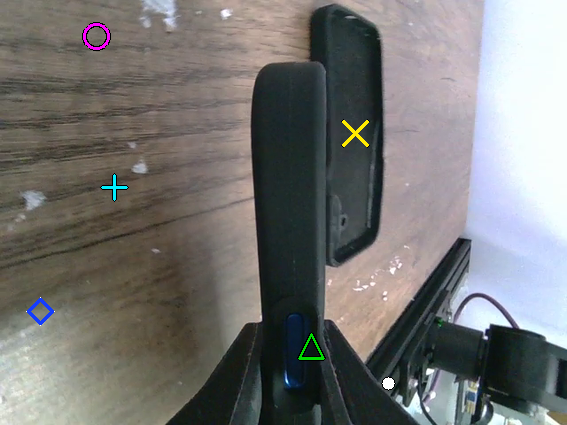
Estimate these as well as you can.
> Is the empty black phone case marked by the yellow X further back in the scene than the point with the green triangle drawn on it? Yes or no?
yes
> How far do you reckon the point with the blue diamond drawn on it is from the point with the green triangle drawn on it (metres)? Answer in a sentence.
I'd say 0.081 m.
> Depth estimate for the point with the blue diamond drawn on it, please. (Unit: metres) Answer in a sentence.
The point with the blue diamond drawn on it sits about 0.098 m away.
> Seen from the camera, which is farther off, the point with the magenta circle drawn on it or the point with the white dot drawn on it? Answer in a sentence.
It's the point with the white dot drawn on it.
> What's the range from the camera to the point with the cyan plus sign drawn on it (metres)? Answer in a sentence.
The depth is 0.112 m.
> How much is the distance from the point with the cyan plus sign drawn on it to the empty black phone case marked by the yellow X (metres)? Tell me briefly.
Estimated: 0.159 m.
